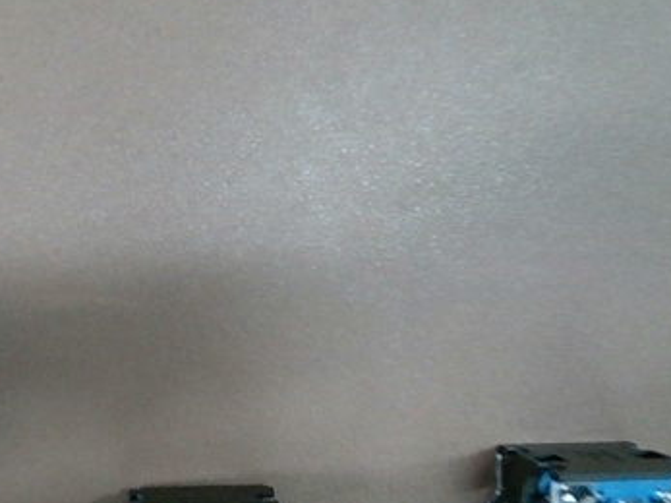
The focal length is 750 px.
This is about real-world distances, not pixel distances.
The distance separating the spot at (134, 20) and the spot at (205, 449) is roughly nine centimetres.
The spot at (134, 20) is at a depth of sixteen centimetres.
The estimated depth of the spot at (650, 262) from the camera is eighteen centimetres.
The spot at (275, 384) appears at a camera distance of sixteen centimetres.
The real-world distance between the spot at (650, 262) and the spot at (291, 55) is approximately nine centimetres.
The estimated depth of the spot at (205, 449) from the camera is sixteen centimetres.
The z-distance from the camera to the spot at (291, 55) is sixteen centimetres.
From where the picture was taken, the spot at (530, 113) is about seventeen centimetres away.
